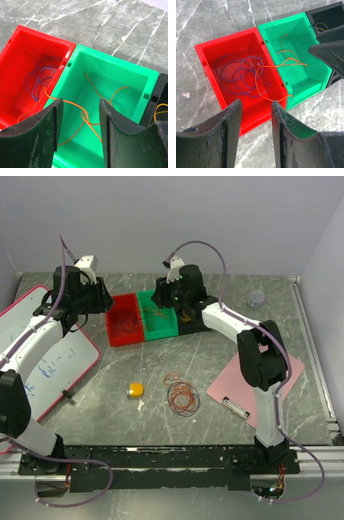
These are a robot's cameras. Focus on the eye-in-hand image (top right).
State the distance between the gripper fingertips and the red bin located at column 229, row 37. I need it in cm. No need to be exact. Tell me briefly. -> 16 cm in a straight line.
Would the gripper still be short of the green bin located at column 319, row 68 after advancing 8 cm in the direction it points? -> Yes
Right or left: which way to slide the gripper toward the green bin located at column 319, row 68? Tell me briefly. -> Right, that's it.
